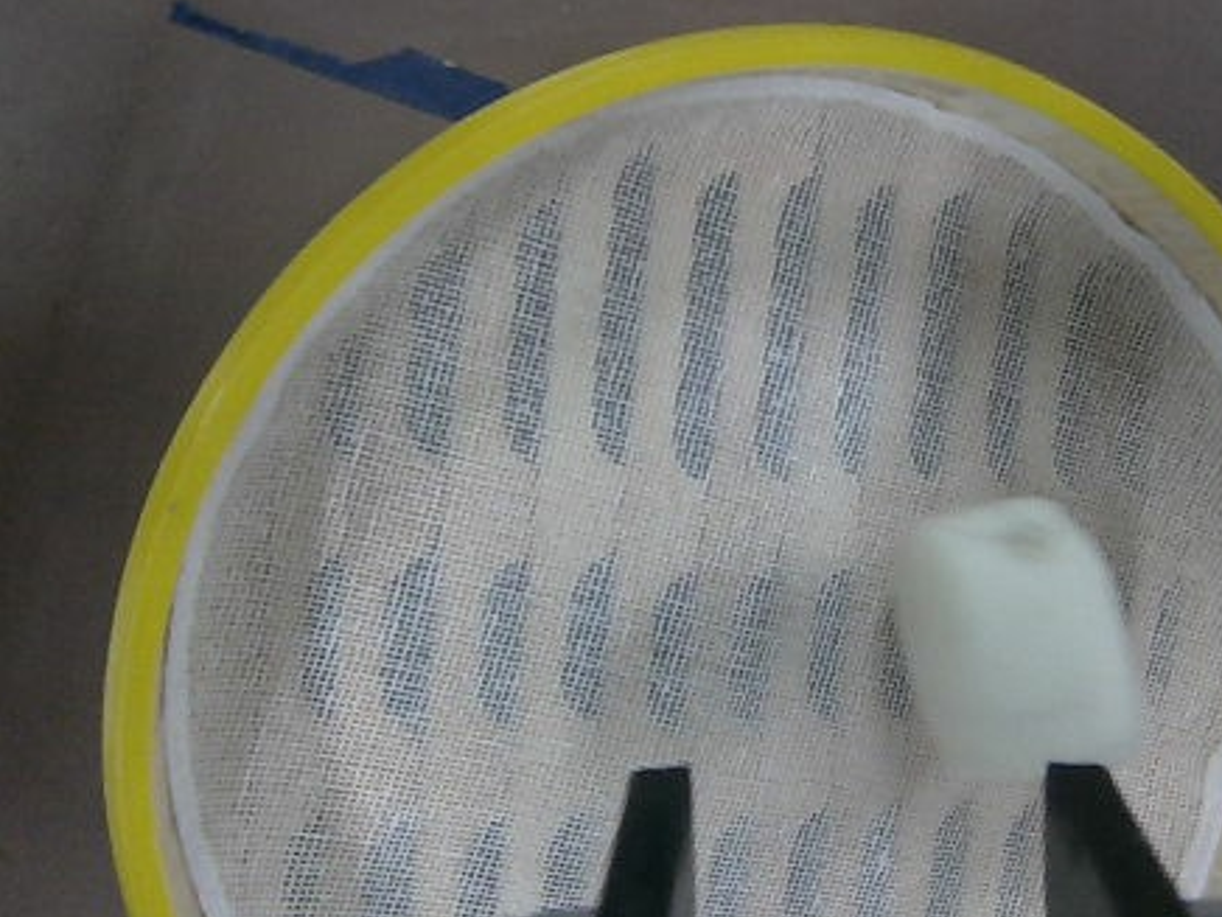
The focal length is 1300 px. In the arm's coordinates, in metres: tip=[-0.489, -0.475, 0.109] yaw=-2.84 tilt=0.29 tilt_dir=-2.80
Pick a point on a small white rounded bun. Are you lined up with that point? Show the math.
Small white rounded bun: pixel (1018, 651)
Going straight down, the gripper lands at: (750, 709)
Error right in the image ≈ 0.037 m
Error up in the image ≈ 0.012 m
Image right, in the arm's axes = (cos(yaw), sin(yaw)) = (cos(-2.84), sin(-2.84)) = (-0.955, -0.297)
Image up, in the arm's axes = (-sin(yaw), cos(yaw)) = (0.297, -0.955)
Move = error right * image right + error up * image up = 0.037 * (-0.955, -0.297) + 0.012 * (0.297, -0.955) = (-0.032, -0.022) m
New position = tip + move = (-0.489, -0.475) + (-0.032, -0.022) = (-0.521, -0.497) m
Distance to move = sqrt((-0.032)^2 + (-0.022)^2) = 0.039 m
Lined up (within 0.02 m)? 0.039 >= 0.02, so no
